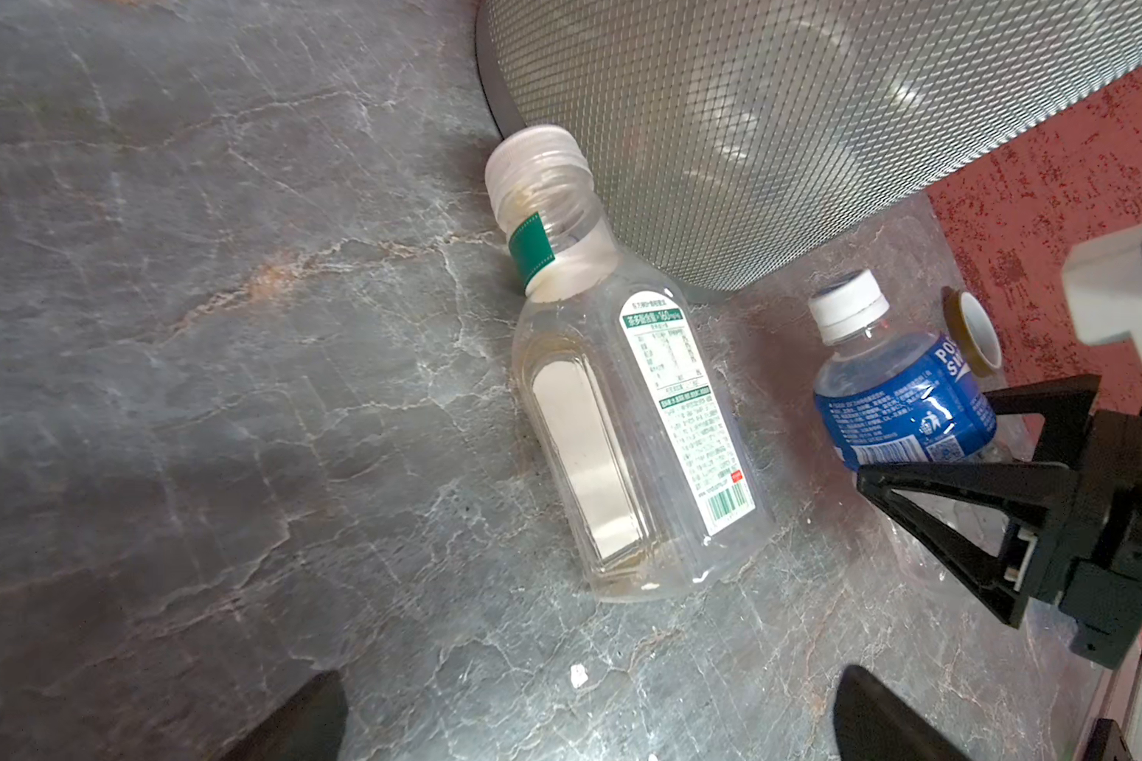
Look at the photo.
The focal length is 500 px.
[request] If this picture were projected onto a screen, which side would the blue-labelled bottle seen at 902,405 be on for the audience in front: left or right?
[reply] Right
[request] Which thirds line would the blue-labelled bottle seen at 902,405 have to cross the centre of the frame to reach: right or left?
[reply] Left
